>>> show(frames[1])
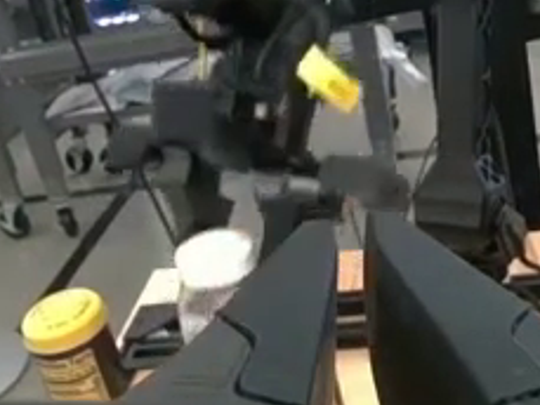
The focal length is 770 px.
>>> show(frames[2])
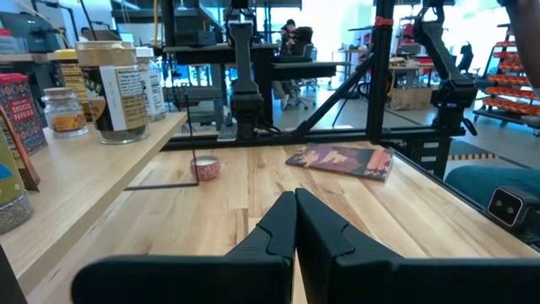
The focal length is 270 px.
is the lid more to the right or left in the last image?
left
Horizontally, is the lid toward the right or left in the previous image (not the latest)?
left
